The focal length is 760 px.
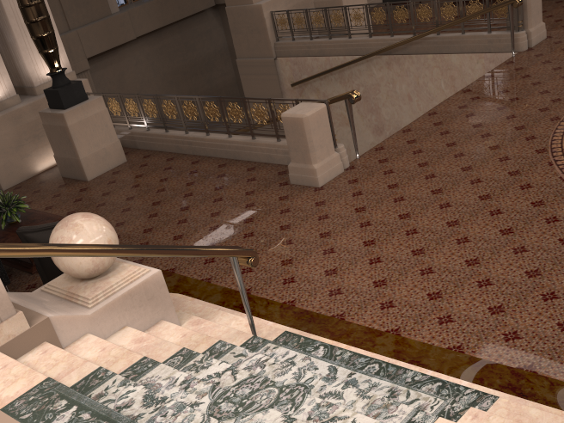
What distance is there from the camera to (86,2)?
19.8 m

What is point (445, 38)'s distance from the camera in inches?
484

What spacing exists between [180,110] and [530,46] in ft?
17.0

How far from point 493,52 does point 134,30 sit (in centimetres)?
1139

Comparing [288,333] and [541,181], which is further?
[541,181]

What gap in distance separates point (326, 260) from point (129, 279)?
2.08m

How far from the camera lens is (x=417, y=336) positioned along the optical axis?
5.53 meters

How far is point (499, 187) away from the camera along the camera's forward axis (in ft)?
24.7

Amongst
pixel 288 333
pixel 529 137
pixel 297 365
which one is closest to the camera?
pixel 297 365

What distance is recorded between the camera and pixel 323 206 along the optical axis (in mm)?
8074

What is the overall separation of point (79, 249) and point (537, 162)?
5.16 metres

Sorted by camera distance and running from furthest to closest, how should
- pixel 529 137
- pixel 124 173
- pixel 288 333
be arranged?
pixel 124 173
pixel 529 137
pixel 288 333

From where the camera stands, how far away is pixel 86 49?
64.0ft

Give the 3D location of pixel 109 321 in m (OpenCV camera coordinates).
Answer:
(-1.23, 0.78, 5.35)

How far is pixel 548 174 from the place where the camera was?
757 cm

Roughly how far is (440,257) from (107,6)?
15846 mm

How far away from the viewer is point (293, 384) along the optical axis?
4.56 m

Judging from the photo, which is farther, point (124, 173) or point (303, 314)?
point (124, 173)

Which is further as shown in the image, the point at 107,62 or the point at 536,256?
the point at 107,62

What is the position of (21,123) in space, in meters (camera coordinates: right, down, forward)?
(-3.80, -1.26, 11.35)

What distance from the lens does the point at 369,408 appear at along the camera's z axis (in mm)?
4190

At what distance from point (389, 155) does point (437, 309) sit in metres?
3.48

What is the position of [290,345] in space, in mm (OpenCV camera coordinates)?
(61, 981, 5522)
